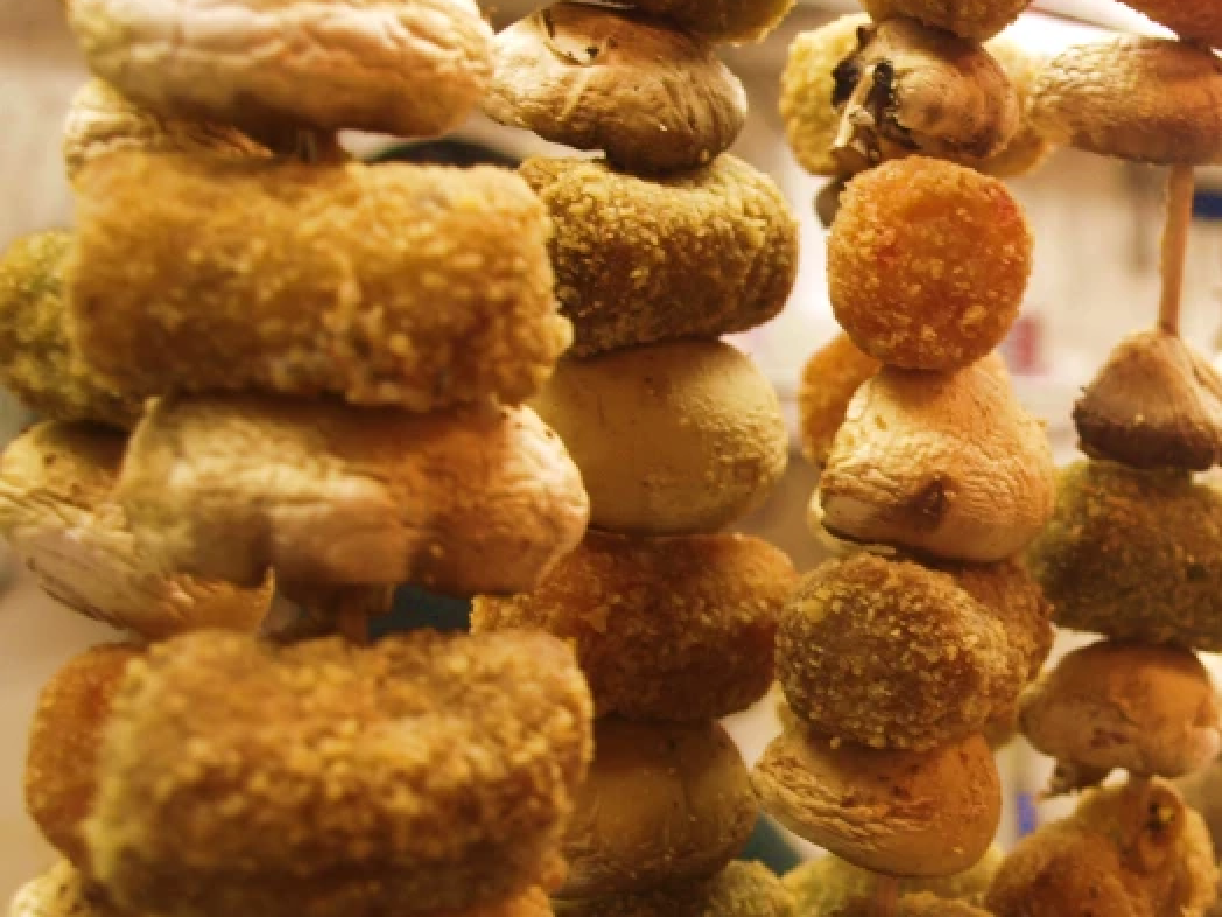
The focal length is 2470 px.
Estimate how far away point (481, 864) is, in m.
0.278
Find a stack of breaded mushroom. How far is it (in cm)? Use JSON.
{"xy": [908, 563], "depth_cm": 34.7}
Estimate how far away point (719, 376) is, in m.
0.364
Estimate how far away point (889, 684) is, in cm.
34.0
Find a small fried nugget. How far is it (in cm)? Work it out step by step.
Position in the image: (311, 278)
Edges: (73, 264), (549, 297)
Apparent span = √((549 − 73)² + (297 − 264)²) = 477 px
True span ≈ 5.3 cm
Depth = focal length × true span / apparent span = 2470 × 5.3 / 477 = 27.4 cm
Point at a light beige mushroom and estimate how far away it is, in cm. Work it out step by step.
Position in the image: (350, 495)
Edges: (122, 481), (584, 509)
Apparent span = √((584 − 122)² + (509 − 481)²) = 463 px
True span ≈ 5.3 cm
Depth = focal length × true span / apparent span = 2470 × 5.3 / 463 = 28.3 cm
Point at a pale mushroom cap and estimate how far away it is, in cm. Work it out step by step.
Position in the image: (283, 29)
Edges: (68, 5), (488, 57)
Apparent span = √((488 − 68)² + (57 − 5)²) = 423 px
True span ≈ 4.8 cm
Depth = focal length × true span / apparent span = 2470 × 4.8 / 423 = 28.0 cm
